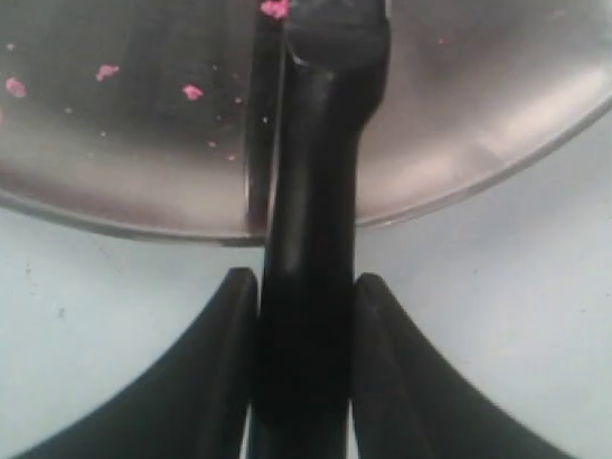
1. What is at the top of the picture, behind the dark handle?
It is a shiny, round metal dish or plate with a curved rim.
2. Check if the spot at pixel column 316, row 178 is closer to camera than the plate at pixel column 489, row 89. True or false?
True
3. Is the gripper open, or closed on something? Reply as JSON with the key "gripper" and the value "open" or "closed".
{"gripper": "closed"}
4. Based on this photo, what's the distance between pixel column 338, row 329 and the plate at pixel column 489, row 89? (Unit: cm) Reply in plain English.
They're about 7.7 centimeters apart.
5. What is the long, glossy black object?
It looks like the handle of a utensil.
